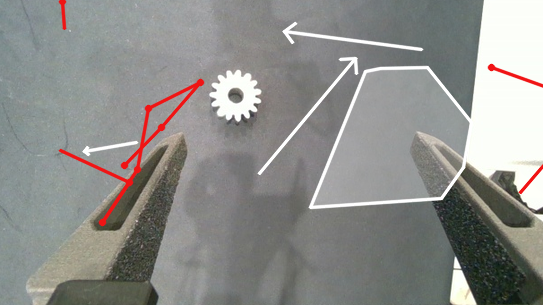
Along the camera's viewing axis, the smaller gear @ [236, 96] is 31 cm out.
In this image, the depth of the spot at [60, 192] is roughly 28 cm.
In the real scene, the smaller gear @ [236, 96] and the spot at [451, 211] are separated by 25 cm, point to point.
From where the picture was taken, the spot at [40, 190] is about 28 cm away.
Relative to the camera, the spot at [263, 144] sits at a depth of 32 cm.
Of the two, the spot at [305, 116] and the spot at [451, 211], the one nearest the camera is the spot at [451, 211].
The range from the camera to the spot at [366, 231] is 34 cm.
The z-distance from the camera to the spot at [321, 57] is 33 cm.
